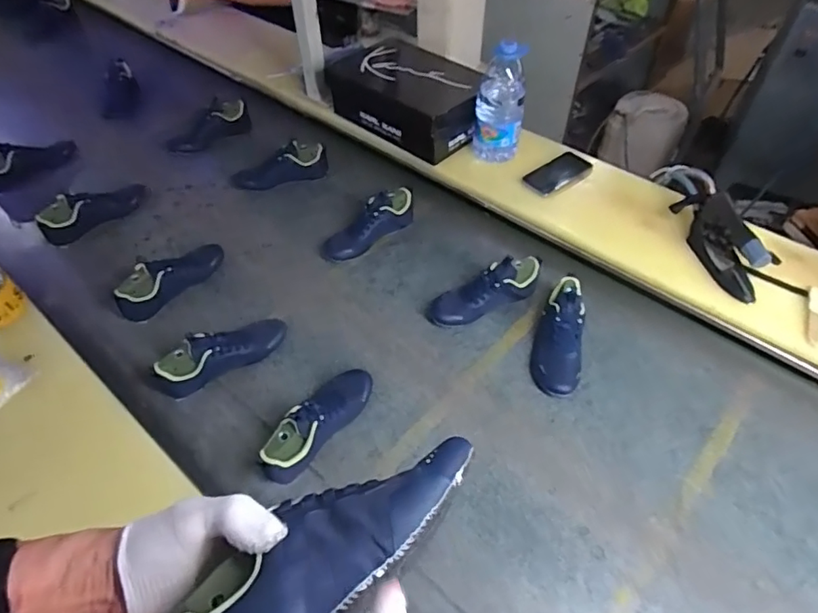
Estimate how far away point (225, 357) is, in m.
0.842
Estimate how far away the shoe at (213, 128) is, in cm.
130.6
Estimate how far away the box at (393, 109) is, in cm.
123.3
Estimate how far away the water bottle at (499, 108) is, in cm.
110.9
